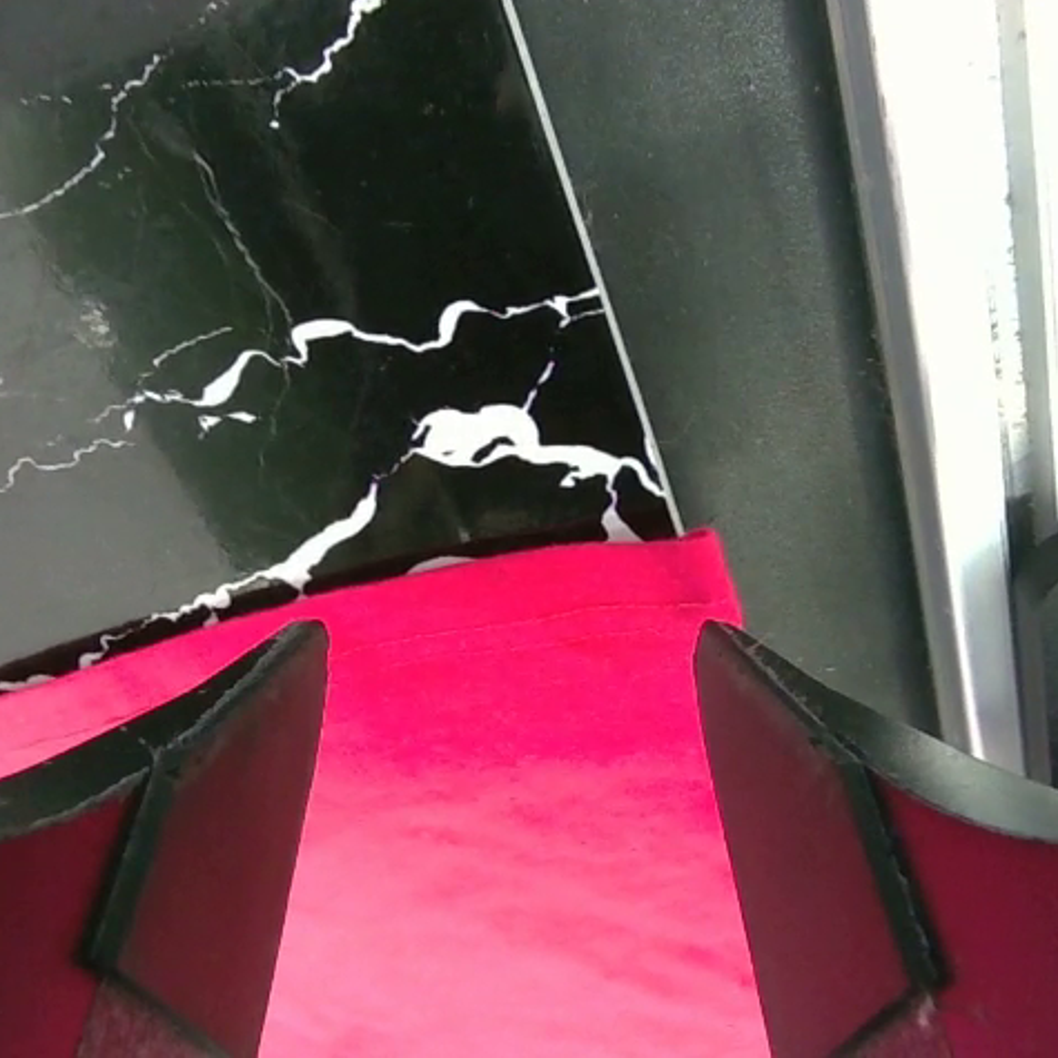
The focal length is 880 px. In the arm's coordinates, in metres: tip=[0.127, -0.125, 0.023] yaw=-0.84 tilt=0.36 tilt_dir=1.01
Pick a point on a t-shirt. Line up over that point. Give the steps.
T-shirt: at (533, 836)
Where the gripper would land: (517, 599)
Offset right in the picture ≈ 0.003 m
Offset up in the picture ≈ -0.066 m
Picture right, in the arm's axes = (cos(yaw), sin(yaw)) = (cos(-0.84), sin(-0.84)) = (0.667, -0.745)
Picture up, in the arm's axes = (-sin(yaw), cos(yaw)) = (0.745, 0.667)
Move = offset right × picture right + offset up × picture up = 0.003 × (0.667, -0.745) + (-0.066) × (0.745, 0.667) = (-0.047, -0.046) m
Target = tip + move = (0.127, -0.125) + (-0.047, -0.046) = (0.080, -0.171) m
Distance to move = √((-0.047)² + (-0.046)²) = 0.066 m
Lined up before the move (within 0.02 m)? 0.066 ≥ 0.02, so no
